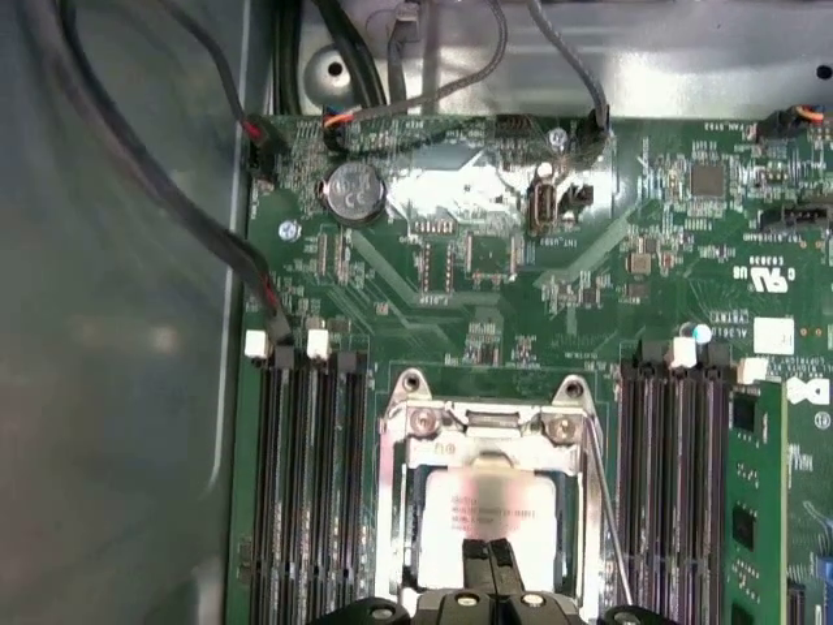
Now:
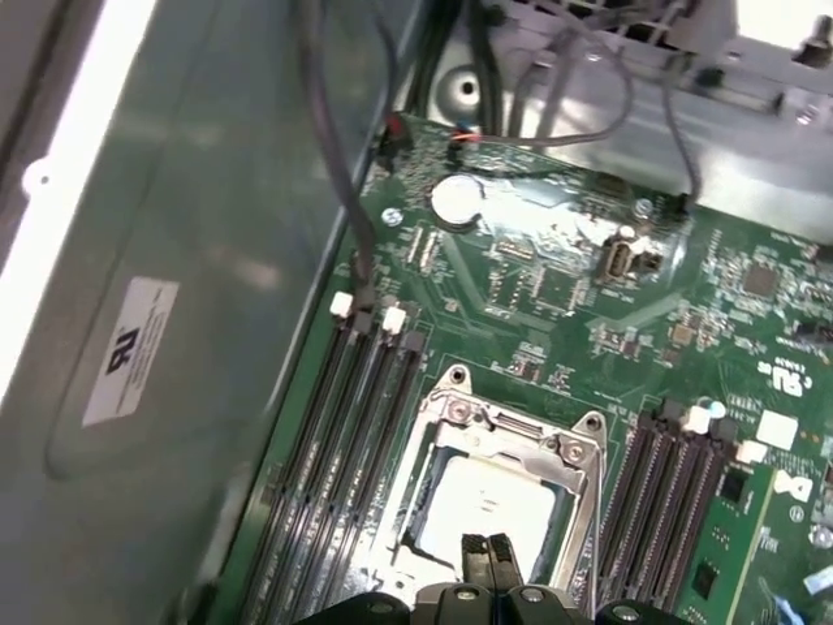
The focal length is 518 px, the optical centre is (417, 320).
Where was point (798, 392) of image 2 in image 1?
[784, 288]
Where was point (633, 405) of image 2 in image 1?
[611, 356]
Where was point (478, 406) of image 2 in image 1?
[442, 410]
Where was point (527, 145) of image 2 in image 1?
[410, 108]
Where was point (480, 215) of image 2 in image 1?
[386, 200]
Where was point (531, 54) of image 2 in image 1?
[393, 12]
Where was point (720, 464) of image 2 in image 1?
[723, 392]
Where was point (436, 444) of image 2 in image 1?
[409, 465]
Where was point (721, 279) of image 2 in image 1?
[664, 190]
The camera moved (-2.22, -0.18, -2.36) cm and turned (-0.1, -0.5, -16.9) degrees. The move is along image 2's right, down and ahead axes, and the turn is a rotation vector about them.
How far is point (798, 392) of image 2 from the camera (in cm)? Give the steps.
In image 1: (784, 288)
Lens distortion: small
Without the rotation = (784, 288) rotated by (0.1, 0.5, 16.9) degrees = (784, 396)
Disparity in x = 784 - 798 = -14 px
Pixels from centre = 784 - 417 = 367 px
Depth = (focal length * move right - pixels from centre * move ahead) / disparity = (518 * (-2.22) - 367 * (-2.36)) / (-14) = (-1149.96 - (-866.12)) / (-14) = -283.84 / (-14) = 20.3 cm
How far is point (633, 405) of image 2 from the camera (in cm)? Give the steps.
In image 1: (611, 356)
Lens distortion: small
Without the rotation = (611, 356) rotated by (0.1, 0.5, 16.9) degrees = (597, 411)
Disparity in x = 597 - 633 = -36 px
Pixels from centre = 597 - 417 = 180 px
Depth = (focal length * move right - pixels from centre * move ahead) / disparity = (518 * (-2.22) - 180 * (-2.36)) / (-36) = (-1149.96 - (-424.8)) / (-36) = -725.16 / (-36) = 20.1 cm
